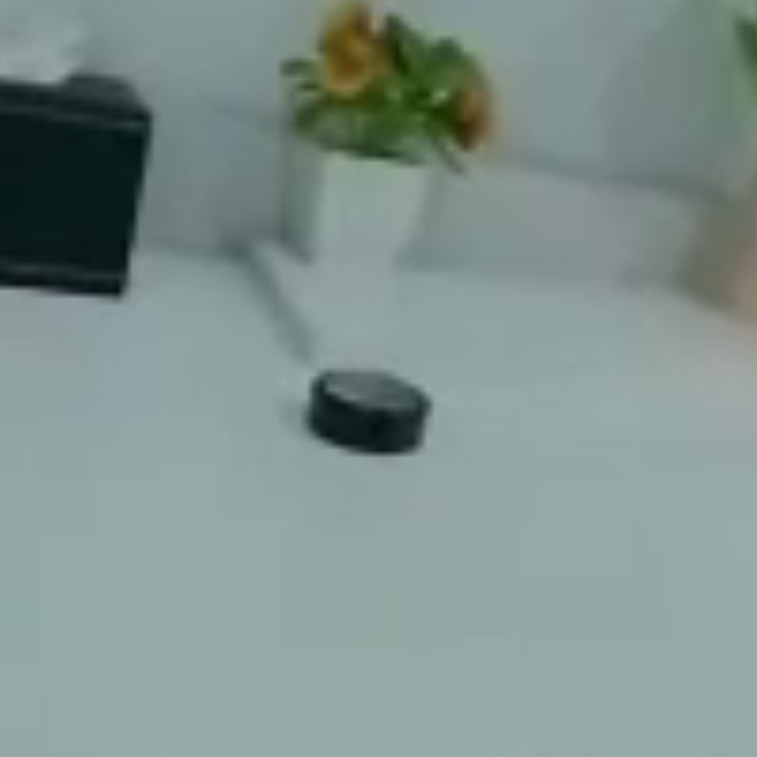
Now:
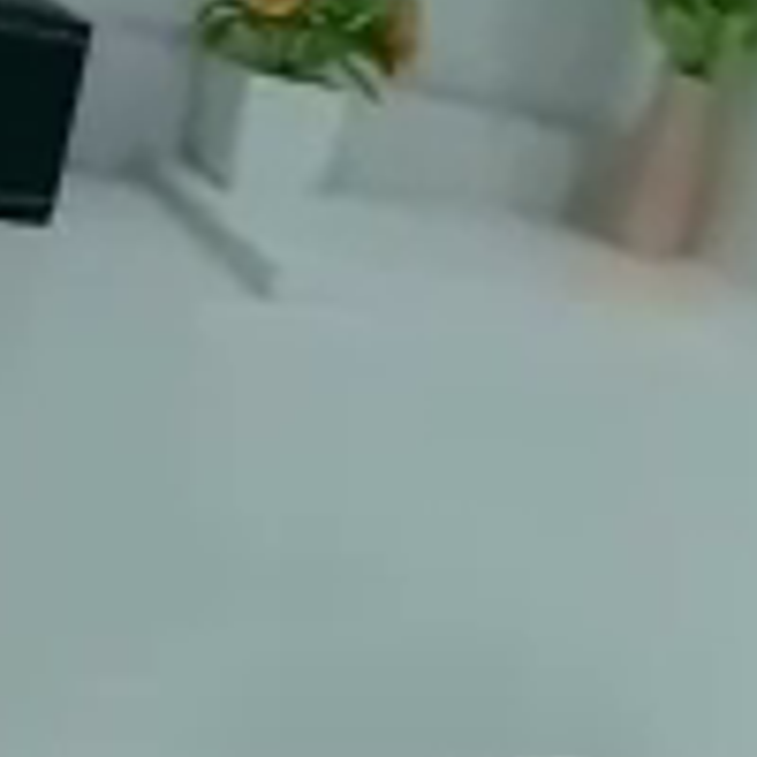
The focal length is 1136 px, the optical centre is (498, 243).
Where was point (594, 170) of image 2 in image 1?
[710, 237]
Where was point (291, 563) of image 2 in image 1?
[185, 597]
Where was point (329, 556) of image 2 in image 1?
[228, 594]
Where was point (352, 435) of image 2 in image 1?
[323, 488]
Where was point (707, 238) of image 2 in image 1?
out of view
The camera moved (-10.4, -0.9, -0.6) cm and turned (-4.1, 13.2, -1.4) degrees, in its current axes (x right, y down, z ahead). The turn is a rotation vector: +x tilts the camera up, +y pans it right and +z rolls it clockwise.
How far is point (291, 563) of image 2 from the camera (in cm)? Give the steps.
Match in image 1: (185, 597)
Lens distortion: too large to triangulate
Estimated depth ≈ 29.0 cm
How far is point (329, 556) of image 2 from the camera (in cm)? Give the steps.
Match in image 1: (228, 594)
Lens distortion: too large to triangulate
Estimated depth ≈ 30.0 cm
